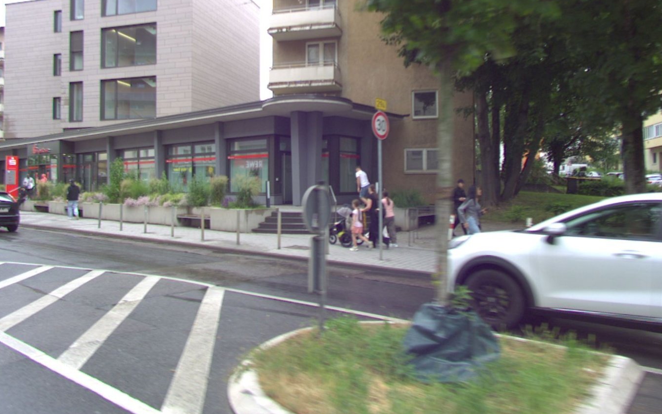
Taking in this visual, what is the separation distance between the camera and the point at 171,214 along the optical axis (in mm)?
18577

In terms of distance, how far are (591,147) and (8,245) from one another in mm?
43335

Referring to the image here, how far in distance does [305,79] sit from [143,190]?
29.7 ft

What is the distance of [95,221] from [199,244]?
36.7ft

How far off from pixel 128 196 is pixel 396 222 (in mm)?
13881

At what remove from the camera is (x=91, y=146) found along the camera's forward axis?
30.8 metres

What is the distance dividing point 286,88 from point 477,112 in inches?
358

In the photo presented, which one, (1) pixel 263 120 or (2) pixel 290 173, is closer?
(1) pixel 263 120

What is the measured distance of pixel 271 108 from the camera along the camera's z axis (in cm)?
1917

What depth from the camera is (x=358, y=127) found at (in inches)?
883

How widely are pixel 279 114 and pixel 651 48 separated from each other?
45.4 ft

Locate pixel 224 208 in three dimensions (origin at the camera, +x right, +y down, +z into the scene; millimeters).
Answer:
(-3704, 71, 16923)

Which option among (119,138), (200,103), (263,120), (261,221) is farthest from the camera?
(200,103)

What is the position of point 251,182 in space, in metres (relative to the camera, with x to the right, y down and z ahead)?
(-2.79, -0.83, 16.93)

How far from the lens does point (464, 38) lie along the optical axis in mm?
3513

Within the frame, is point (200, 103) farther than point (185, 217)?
Yes

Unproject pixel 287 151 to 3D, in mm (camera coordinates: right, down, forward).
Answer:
(-1977, -2427, 21938)

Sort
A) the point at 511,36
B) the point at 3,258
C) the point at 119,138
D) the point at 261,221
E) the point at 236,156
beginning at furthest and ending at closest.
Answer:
the point at 119,138 → the point at 236,156 → the point at 261,221 → the point at 3,258 → the point at 511,36

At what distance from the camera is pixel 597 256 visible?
4909mm

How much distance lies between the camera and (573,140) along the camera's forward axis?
39.9 metres

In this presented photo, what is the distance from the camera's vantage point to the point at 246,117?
2129 centimetres

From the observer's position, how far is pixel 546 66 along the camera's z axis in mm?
18581

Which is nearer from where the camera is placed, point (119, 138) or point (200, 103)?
point (119, 138)
